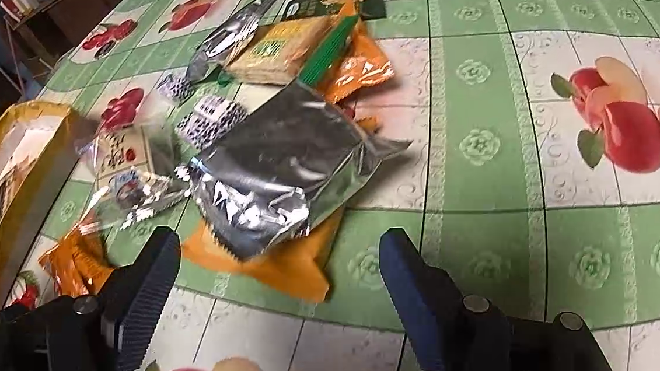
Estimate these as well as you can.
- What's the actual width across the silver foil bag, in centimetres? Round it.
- 8 cm
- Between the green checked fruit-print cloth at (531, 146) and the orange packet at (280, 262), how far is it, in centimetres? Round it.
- 14 cm
